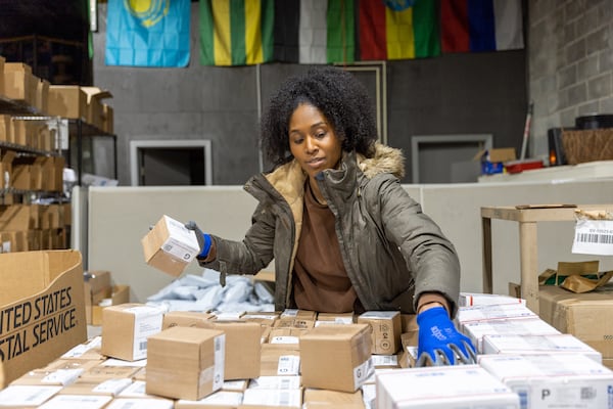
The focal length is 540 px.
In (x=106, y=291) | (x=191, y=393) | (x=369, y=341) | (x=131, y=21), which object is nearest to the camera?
(x=191, y=393)

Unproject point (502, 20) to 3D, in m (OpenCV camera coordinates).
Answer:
(2.27, -2.13, 6.27)

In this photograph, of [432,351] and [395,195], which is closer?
[432,351]

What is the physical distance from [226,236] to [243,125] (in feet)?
10.2

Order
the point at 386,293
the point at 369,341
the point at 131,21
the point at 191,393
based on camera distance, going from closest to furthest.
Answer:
1. the point at 191,393
2. the point at 369,341
3. the point at 386,293
4. the point at 131,21

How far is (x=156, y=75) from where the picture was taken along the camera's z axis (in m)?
6.46

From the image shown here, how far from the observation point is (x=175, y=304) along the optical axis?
327 cm

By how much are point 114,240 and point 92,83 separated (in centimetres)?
293

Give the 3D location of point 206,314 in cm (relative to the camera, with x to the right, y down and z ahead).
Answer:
(-27, 29, 145)

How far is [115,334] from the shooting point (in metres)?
1.26

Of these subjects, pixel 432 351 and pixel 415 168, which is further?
pixel 415 168

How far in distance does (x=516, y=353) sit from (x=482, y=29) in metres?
6.00

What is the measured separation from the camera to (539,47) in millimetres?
6016

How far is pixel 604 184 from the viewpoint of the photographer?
3227 mm

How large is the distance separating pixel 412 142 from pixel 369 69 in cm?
102

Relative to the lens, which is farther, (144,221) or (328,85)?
(144,221)

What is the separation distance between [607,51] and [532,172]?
119 cm

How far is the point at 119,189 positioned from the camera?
146 inches

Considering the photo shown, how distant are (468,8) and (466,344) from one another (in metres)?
5.90

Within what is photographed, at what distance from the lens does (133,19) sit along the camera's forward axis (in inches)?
238

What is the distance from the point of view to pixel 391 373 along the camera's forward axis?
35.1 inches

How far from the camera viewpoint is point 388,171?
5.72 ft

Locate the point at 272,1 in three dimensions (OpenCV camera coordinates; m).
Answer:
(-0.39, -2.33, 6.20)
